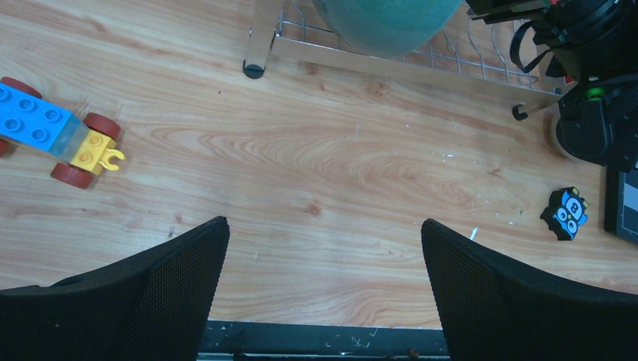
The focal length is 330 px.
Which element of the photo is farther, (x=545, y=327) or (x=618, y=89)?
(x=618, y=89)

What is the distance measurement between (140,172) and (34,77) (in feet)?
0.393

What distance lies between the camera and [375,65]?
1.079 feet

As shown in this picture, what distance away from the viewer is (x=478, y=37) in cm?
46.7

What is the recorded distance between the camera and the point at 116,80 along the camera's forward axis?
0.991 feet

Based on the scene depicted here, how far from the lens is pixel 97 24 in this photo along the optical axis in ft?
0.999

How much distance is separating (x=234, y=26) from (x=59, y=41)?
15.9 centimetres

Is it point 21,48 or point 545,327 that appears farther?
point 21,48

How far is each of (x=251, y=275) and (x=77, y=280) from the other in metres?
0.246

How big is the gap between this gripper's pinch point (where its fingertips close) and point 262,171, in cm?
19.7

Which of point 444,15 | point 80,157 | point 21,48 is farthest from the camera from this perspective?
point 21,48

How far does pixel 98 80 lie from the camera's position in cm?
29.7

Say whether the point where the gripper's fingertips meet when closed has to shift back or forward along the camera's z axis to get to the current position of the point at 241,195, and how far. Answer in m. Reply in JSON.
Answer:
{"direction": "forward", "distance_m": 0.173}

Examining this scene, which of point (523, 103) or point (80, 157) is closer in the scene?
point (80, 157)

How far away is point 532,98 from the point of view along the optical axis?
0.422 m

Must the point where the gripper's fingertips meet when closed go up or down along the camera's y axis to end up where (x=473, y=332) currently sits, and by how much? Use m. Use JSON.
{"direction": "down", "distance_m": 0.026}

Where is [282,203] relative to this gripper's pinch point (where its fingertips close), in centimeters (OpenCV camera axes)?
(-4.3, 0.2, 18.6)

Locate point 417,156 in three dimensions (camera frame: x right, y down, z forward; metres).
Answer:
(0.114, -0.034, 0.399)

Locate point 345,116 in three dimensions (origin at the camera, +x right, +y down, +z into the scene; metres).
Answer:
(0.024, -0.078, 0.375)

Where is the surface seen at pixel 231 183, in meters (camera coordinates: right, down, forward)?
(-0.092, 0.000, 0.321)

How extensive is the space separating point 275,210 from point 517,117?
0.373m

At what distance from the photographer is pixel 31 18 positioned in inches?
11.33

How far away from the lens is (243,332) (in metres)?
0.309

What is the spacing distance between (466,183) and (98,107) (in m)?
0.414

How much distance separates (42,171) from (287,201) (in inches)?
8.36

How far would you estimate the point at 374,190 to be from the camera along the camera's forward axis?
0.372 m

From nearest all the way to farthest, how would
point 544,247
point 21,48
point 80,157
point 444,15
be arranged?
point 444,15, point 80,157, point 21,48, point 544,247
